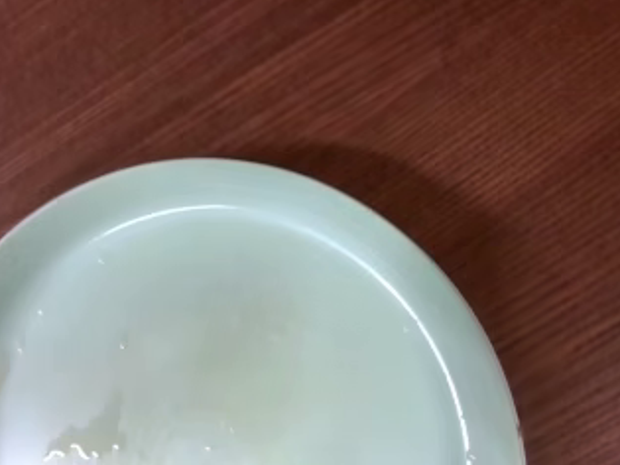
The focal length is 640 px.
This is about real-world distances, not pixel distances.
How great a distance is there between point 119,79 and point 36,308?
0.087 m

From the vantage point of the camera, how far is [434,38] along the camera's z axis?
218 millimetres

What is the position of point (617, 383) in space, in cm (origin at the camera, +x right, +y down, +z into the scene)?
(9.1, 4.5, 18.9)

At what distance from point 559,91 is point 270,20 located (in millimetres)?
101

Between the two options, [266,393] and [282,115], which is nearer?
[266,393]

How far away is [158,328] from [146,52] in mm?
101

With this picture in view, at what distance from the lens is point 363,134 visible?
0.215 m

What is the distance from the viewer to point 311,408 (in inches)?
7.69

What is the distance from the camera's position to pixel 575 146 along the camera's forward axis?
0.667ft

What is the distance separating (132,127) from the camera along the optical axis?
9.04 inches

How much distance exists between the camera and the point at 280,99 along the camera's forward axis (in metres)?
0.222

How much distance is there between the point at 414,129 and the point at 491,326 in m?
0.068

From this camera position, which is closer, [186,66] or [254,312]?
[254,312]

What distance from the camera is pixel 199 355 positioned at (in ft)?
0.666

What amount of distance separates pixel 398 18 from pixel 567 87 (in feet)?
0.199

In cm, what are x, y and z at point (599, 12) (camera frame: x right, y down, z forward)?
(9.4, -7.1, 21.0)

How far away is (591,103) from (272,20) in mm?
111

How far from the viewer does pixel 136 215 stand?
0.203m

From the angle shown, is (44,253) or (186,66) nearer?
(44,253)

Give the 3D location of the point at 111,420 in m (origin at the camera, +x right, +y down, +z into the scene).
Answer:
(-0.064, 0.061, 0.203)

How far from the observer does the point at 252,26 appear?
22.9 cm
